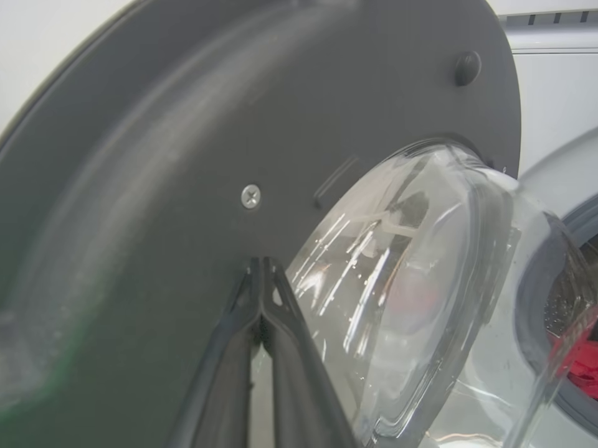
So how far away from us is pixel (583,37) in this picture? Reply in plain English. 297 mm, roughly.
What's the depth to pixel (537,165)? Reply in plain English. 347 mm or so.
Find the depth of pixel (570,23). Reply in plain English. Roughly 300 mm.
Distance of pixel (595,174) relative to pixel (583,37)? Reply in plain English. The distance is about 132 mm.
